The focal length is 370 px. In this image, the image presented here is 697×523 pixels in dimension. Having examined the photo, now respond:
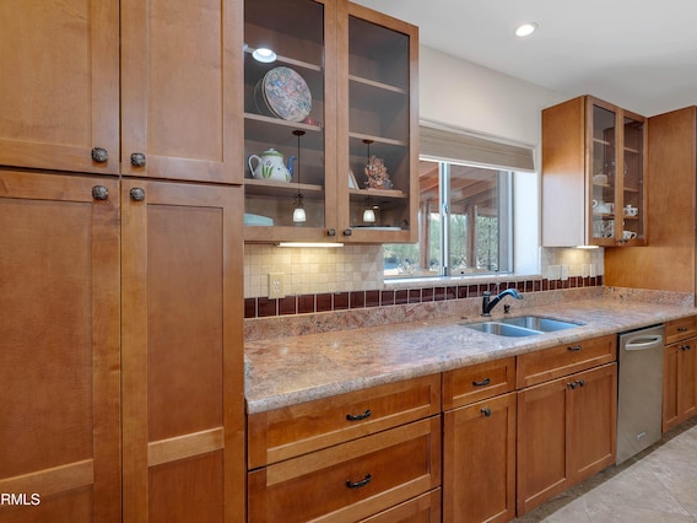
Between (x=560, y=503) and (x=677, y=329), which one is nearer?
(x=560, y=503)

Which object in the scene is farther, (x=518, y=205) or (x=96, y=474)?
(x=518, y=205)

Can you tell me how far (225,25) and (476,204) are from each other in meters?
2.22

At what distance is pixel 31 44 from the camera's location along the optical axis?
84 cm

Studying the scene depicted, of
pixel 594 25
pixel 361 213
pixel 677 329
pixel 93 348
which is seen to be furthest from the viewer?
pixel 677 329

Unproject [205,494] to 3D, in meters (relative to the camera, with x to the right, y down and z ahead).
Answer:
(-0.40, 0.65, 1.04)

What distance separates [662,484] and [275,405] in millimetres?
2388

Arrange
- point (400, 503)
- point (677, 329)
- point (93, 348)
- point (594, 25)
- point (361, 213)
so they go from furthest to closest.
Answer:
point (677, 329), point (594, 25), point (361, 213), point (400, 503), point (93, 348)

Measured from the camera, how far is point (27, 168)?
84 centimetres

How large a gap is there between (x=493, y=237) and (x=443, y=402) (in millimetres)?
1790

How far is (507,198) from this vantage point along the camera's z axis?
9.77ft

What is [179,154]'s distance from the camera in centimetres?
100

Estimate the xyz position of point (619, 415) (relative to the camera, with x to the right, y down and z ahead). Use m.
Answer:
(1.56, 0.89, 2.15)

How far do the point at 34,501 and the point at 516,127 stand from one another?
10.2 feet

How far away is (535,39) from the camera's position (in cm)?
227

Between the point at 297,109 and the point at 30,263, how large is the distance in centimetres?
111

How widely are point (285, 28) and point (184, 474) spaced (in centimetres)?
166

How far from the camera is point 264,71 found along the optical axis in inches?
60.8

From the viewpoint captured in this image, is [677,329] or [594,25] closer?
[594,25]

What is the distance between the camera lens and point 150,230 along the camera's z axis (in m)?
0.96

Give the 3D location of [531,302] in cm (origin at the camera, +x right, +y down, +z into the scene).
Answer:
(134, 30, 273)

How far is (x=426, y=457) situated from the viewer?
56.6 inches

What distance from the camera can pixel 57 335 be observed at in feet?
2.86
